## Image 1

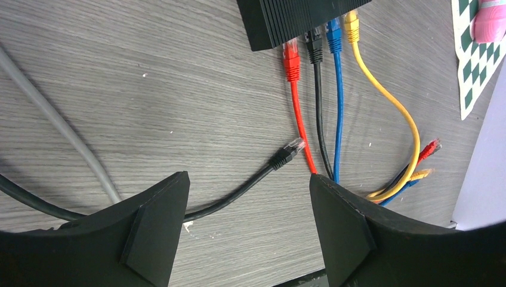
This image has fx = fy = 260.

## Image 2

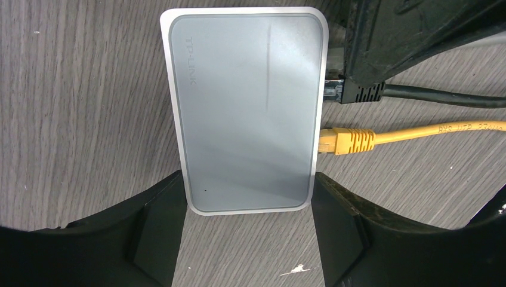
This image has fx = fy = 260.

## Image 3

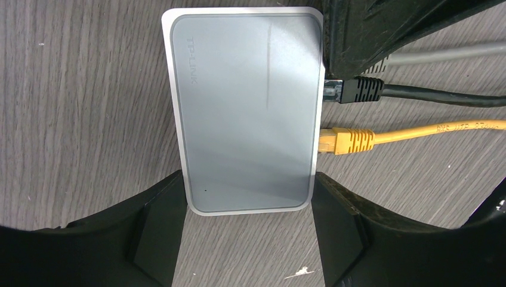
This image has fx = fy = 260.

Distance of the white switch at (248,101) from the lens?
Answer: 118 mm.
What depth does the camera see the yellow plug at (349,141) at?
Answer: 139 mm.
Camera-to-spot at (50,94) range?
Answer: 131 mm.
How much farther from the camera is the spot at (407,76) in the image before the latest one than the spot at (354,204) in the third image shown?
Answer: 47 mm.
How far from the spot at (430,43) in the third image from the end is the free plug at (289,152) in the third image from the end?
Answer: 329 mm.
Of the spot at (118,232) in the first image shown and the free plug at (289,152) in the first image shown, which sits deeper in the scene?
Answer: The free plug at (289,152) in the first image shown.
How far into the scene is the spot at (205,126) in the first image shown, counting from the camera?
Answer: 215 mm.
